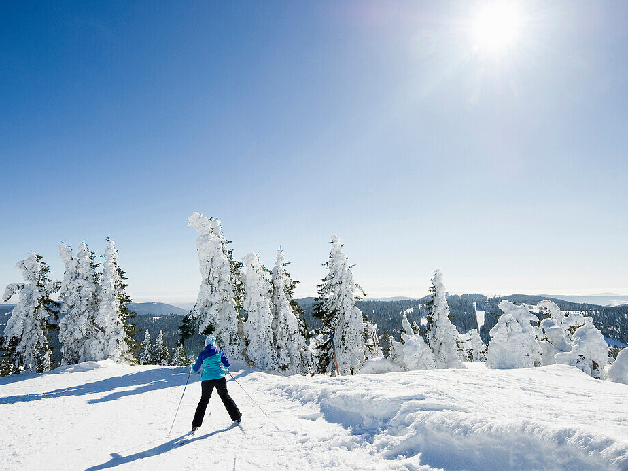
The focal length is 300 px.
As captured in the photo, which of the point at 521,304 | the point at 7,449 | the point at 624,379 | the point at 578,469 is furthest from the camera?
the point at 521,304

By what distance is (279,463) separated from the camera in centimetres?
502

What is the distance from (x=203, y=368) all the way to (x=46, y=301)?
1111 inches

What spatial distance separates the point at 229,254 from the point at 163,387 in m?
13.4

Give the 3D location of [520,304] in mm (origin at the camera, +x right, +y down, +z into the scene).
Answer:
(15136, 5133, 20869)

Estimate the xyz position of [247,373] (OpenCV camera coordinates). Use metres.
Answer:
(-3.23, 6.89, 15.34)

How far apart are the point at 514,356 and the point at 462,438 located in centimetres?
1729

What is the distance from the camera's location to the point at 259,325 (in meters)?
23.9

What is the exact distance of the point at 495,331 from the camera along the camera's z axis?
62.1 ft

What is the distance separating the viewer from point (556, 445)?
3412 millimetres

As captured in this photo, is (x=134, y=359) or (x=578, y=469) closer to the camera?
(x=578, y=469)

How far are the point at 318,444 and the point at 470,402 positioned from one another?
3038 millimetres

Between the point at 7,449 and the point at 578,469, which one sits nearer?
the point at 578,469

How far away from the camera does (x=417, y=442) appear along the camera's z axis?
477cm

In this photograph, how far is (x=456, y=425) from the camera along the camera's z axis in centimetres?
449

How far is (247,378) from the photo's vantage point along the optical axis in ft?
45.0

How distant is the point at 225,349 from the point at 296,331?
5542mm

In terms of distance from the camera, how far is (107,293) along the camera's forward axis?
27.1 m

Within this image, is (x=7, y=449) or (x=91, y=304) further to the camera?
(x=91, y=304)

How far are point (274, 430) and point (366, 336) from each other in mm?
20262

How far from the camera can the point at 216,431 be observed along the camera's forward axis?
270 inches

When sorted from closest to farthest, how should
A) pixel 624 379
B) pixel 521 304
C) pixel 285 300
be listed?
1. pixel 624 379
2. pixel 521 304
3. pixel 285 300

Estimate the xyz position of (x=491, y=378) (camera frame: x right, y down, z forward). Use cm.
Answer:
(553, 445, 896)
